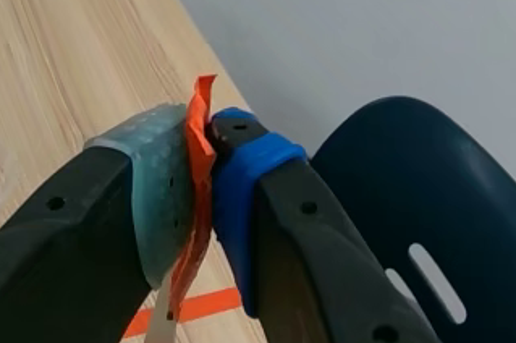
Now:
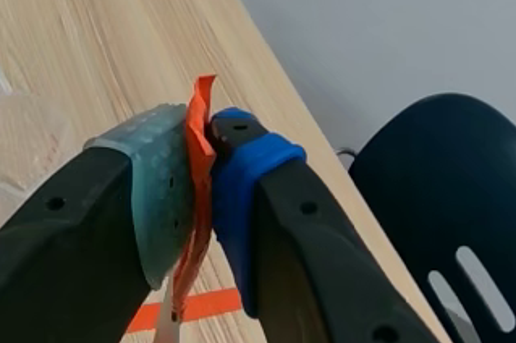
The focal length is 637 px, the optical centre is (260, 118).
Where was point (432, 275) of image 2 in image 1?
[389, 273]
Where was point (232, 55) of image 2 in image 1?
[181, 72]
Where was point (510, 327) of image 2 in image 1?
[461, 319]
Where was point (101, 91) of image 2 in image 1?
[50, 114]
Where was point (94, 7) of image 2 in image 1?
[42, 30]
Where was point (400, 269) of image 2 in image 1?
hidden
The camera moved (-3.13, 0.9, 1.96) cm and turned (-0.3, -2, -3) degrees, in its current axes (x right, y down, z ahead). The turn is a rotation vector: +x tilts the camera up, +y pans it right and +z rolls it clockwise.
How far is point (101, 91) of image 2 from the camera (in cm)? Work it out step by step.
Match in image 1: (50, 114)
Lens distortion: small
Without the rotation = (50, 114) rotated by (0.3, 2, 3) degrees = (75, 100)
Parallax in x = 75 - 101 = -26 px
Pixels from centre = 75 - 260 = -185 px
Depth = (focal length × move right - pixels from centre × move ahead) / parallax = (637 × (-3.13) - (-185) × 1.96) / (-26) = (-1993.81 - (-362.6)) / (-26) = -1631.21 / (-26) = 62.7 cm
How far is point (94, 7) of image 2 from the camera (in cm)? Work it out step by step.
Match in image 1: (42, 30)
Lens distortion: small
Without the rotation = (42, 30) rotated by (0.3, 2, 3) degrees = (71, 17)
Parallax in x = 71 - 94 = -23 px
Pixels from centre = 71 - 260 = -189 px
Depth = (focal length × move right - pixels from centre × move ahead) / parallax = (637 × (-3.13) - (-189) × 1.96) / (-23) = (-1993.81 - (-370.44)) / (-23) = -1623.37 / (-23) = 70.6 cm
